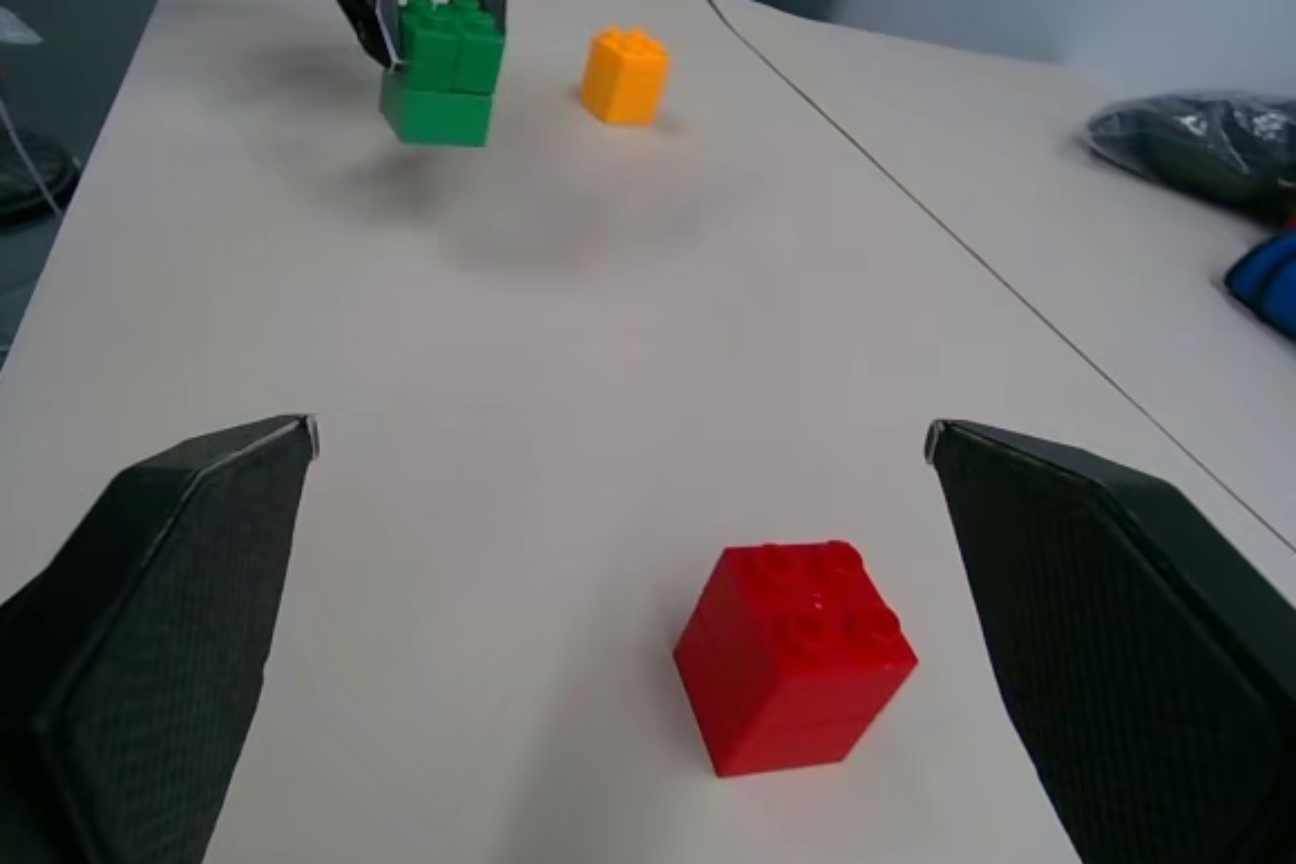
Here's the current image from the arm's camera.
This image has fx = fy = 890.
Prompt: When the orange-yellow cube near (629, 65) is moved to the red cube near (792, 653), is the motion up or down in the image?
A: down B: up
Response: A

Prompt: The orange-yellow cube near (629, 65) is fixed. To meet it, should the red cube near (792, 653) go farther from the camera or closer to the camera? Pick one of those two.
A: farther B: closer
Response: A

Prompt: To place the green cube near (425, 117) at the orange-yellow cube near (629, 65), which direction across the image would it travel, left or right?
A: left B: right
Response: B

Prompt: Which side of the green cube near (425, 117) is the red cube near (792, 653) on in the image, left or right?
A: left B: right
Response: B

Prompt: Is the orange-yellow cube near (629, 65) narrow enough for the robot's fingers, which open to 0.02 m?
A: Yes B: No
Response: B

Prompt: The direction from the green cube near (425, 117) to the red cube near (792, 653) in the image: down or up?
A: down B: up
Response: A

